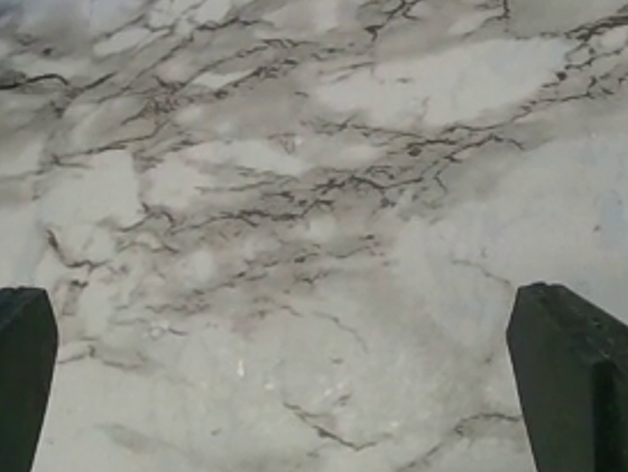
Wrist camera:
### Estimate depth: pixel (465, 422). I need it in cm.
approximately 22.6 centimetres

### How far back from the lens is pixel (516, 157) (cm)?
approximately 24.0 centimetres

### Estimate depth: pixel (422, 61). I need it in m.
approximately 0.262 metres

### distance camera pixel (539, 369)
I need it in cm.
approximately 13.7 centimetres

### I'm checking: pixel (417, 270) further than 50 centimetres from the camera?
no

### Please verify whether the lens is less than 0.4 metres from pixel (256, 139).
yes

